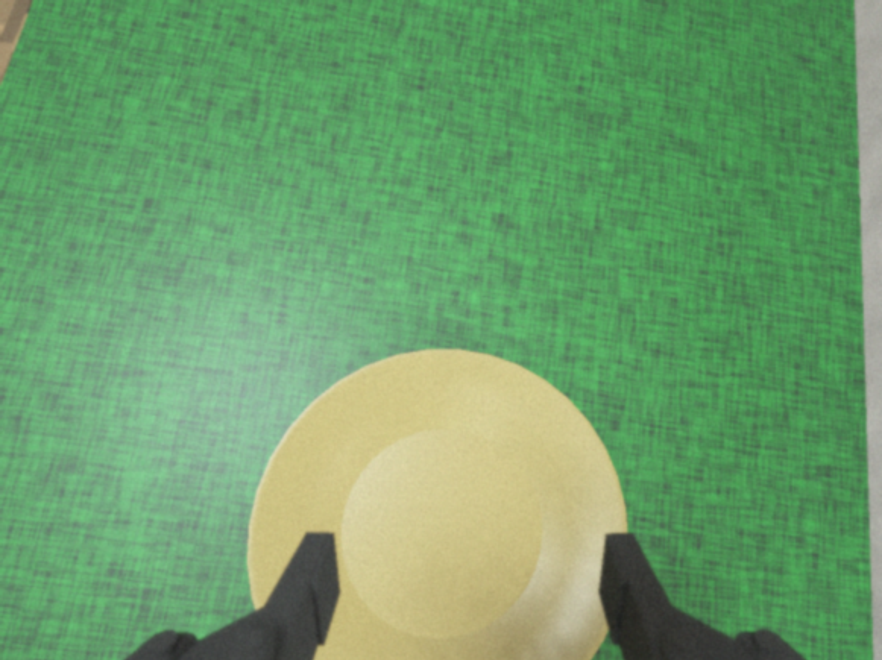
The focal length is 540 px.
fingertip advance needed to reach the plate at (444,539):
14 centimetres
the point at (782,211) from fingertips, gripper axes:
Right: 22 centimetres / up: 5 centimetres / forward: 28 centimetres
gripper advance to level with the point at (340,6):
32 centimetres
approach-axis distance from the gripper tips to the point at (64,621):
10 centimetres
the point at (340,6) horizontal offset from tool tip:
Left: 9 centimetres
left/right shift for the point at (64,621):
Left: 20 centimetres
